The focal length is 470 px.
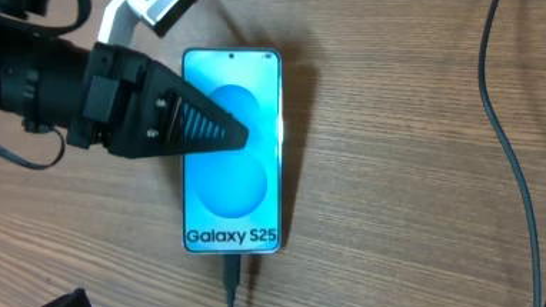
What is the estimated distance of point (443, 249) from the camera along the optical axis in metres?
0.286

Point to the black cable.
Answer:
(509, 150)

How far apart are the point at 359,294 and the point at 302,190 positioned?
3.28 inches

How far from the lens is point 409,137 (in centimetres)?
30.7

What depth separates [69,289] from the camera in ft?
1.433

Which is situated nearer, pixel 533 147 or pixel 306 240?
pixel 533 147

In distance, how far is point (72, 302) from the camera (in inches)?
3.64

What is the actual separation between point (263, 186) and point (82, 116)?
4.80 inches

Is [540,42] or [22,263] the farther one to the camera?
[22,263]

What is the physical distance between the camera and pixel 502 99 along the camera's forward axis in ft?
0.927

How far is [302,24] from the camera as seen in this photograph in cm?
36.2

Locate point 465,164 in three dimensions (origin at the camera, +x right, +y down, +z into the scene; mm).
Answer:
(124, 7, 287)

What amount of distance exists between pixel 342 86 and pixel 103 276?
265mm

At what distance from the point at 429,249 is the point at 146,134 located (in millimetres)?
194

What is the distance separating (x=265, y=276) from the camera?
1.129ft

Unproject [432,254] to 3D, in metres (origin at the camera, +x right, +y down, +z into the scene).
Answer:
(0.103, 0.065, 0.289)

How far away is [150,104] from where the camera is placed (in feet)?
0.970

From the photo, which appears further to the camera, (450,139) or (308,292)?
(308,292)
